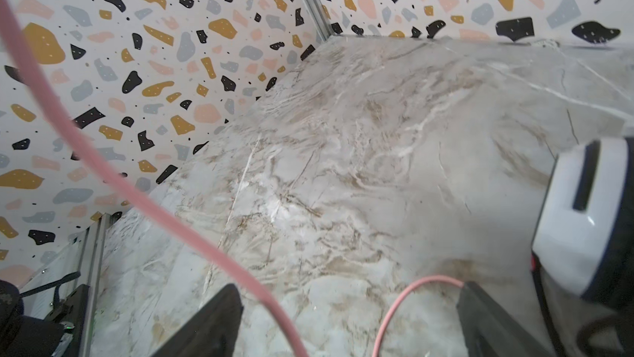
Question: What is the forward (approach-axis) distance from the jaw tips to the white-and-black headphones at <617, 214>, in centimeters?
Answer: 3.7 cm.

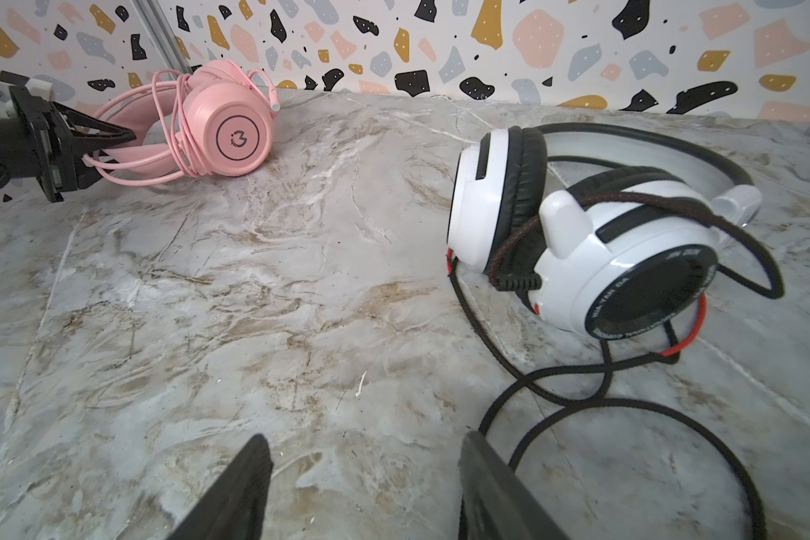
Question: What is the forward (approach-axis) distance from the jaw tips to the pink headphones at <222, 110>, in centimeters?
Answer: 32.8 cm.

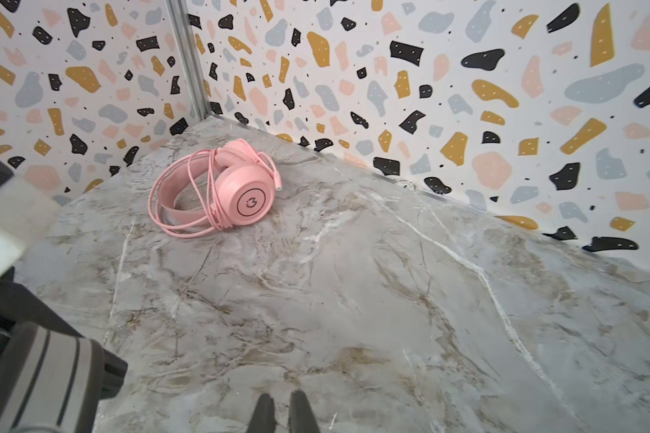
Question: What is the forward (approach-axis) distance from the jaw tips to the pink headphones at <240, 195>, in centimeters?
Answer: 38.4 cm.

